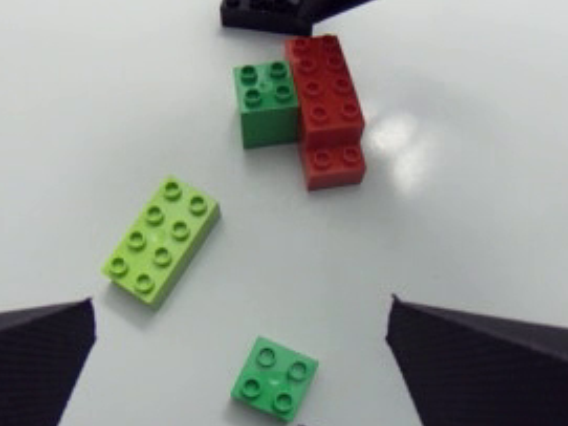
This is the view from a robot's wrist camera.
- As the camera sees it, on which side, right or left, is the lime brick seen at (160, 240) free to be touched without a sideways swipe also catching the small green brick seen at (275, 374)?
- left
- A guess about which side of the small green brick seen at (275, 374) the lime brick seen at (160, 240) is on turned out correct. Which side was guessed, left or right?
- left
